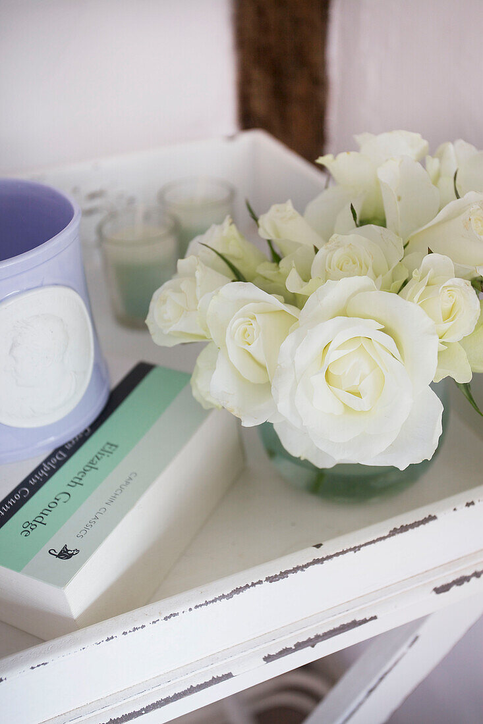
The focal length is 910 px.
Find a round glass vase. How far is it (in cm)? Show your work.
Position in the image: (348, 474)
Endpoints: (280, 474), (435, 458)
Size in the image = √((435 − 280)² + (474 − 458)²) = 156 px
Actual size ≈ 8.6 cm
Distance from the camera = focal length × actual size / size in the image = 910 × 8.6 / 156 = 50.2 cm
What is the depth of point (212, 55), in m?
0.758
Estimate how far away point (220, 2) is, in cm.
73.2
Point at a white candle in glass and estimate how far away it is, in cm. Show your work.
Position in the image: (138, 258)
Endpoints: (129, 325), (143, 206)
Size in the image = √((143 − 129)² + (325 − 206)²) = 120 px
Actual size ≈ 8.2 cm
Distance from the camera = focal length × actual size / size in the image = 910 × 8.2 / 120 = 62.2 cm
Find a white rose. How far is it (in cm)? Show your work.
Position in the image: (359, 379)
Endpoints: (353, 276), (363, 463)
Size in the image = √((363 − 353)² + (463 − 276)²) = 187 px
Actual size ≈ 8.4 cm
Distance from the camera = focal length × actual size / size in the image = 910 × 8.4 / 187 = 40.9 cm
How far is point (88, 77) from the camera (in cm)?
71.0
